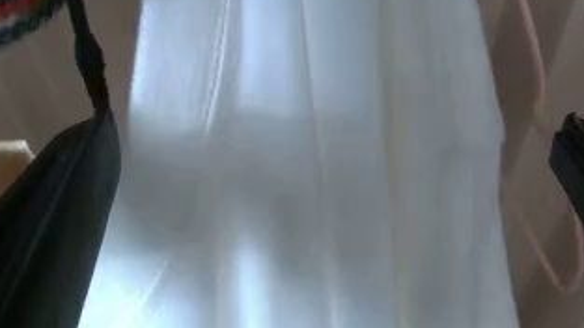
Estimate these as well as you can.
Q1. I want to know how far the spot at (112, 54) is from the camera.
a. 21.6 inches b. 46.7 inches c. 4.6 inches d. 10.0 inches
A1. b.

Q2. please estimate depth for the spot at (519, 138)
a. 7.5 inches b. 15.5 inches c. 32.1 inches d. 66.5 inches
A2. c.

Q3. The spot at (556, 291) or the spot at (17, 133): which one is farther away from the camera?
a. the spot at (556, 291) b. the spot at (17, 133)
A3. b.

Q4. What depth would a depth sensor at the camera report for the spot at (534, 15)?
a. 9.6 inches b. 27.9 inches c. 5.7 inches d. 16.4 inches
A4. b.

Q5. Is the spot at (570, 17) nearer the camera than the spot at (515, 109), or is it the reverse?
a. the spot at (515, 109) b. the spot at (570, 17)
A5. b.

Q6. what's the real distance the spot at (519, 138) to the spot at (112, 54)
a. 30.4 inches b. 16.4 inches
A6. a.

